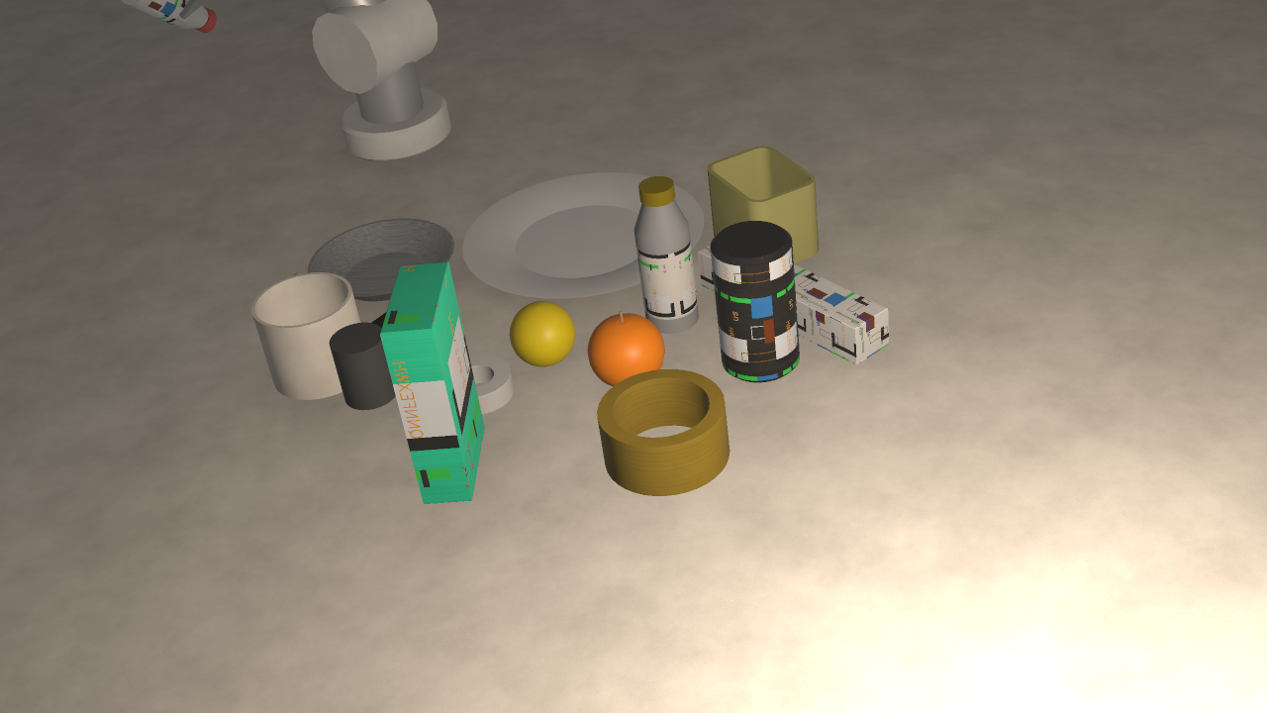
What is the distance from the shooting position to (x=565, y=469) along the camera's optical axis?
1209 mm

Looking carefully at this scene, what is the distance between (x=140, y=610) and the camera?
113.2 cm

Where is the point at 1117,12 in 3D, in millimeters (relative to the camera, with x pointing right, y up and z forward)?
(565, 402, 1784)

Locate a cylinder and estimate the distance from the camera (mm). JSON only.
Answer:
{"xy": [362, 366], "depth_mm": 1282}

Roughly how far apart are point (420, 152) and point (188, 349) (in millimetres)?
389

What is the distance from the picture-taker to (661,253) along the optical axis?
1.300 m

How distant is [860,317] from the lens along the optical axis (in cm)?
126.8

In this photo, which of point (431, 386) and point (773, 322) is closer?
point (431, 386)

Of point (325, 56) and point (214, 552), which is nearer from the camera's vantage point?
point (214, 552)

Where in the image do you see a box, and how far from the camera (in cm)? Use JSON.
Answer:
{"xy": [434, 382], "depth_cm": 112.5}

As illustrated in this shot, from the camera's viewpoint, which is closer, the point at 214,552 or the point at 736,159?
the point at 214,552

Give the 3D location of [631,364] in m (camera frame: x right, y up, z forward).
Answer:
(-0.002, -0.007, 1.252)

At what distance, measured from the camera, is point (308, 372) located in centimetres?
131.3

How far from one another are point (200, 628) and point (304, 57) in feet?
3.388

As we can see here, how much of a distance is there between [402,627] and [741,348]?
14.29 inches

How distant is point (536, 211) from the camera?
1.541 m

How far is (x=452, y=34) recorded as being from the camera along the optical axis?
77.32 inches

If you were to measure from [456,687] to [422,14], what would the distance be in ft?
2.844

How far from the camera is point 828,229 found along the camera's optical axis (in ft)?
4.796
